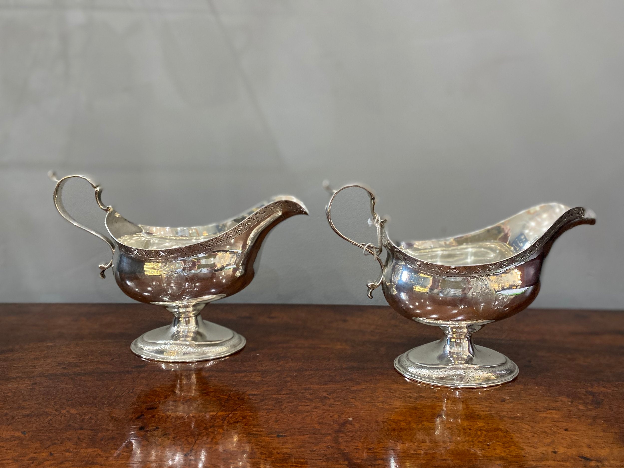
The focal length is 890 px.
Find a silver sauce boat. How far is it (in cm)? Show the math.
Position in the image: (465, 287)
Edge pixels: (395, 360), (584, 208)
Size in the image = √((584 − 395)² + (360 − 208)²) = 243 px
Real size ≈ 16.1 cm
Depth = focal length × real size / size in the image = 890 × 16.1 / 243 = 59.0 cm
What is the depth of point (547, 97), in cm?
76.0
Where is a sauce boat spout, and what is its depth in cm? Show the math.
Position in the image: (566, 225)
Edge pixels: (542, 243), (589, 209)
Size in the image = √((589 − 542)² + (243 − 209)²) = 58 px
Real size ≈ 3.8 cm
Depth = focal length × real size / size in the image = 890 × 3.8 / 58 = 58.3 cm
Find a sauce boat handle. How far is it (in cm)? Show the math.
Position in the image: (360, 244)
Edge pixels: (345, 186), (380, 284)
Size in the image = √((380 − 345)² + (284 − 186)²) = 104 px
Real size ≈ 7.1 cm
Depth = focal length × real size / size in the image = 890 × 7.1 / 104 = 60.8 cm
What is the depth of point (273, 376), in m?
0.595
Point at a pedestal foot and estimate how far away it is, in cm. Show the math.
Position in the image: (455, 360)
Edge pixels: (397, 357), (517, 366)
Size in the image = √((517 − 397)² + (366 − 357)²) = 120 px
Real size ≈ 8.1 cm
Depth = focal length × real size / size in the image = 890 × 8.1 / 120 = 60.1 cm
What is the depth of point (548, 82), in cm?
75.8
